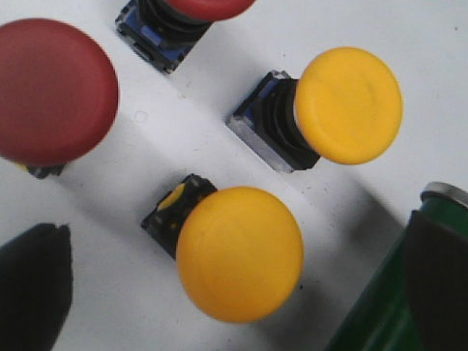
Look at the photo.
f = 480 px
What do the fingertips have to move, sideways, up/down and forward/back, to reach the red button at column 40, row 84 (cm)?
5.1 centimeters to the left, 4.3 centimeters up and 2.5 centimeters forward
What's the distance from my viewpoint to the yellow button at column 240, row 248 (cm)?
approximately 13.8 centimeters
